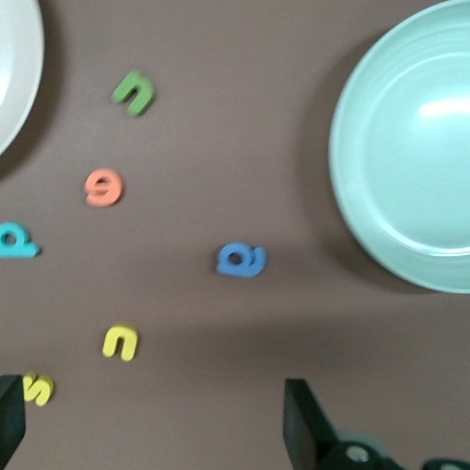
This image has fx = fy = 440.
Question: To move the green plate located at (440, 140) farther from the frame's centre, would a right or left pan of the camera help?
Answer: left

Question: Where should a robot be, right or left of the green plate located at (440, 140), to pull it away from the side edge of the picture it's nearest?
Answer: left

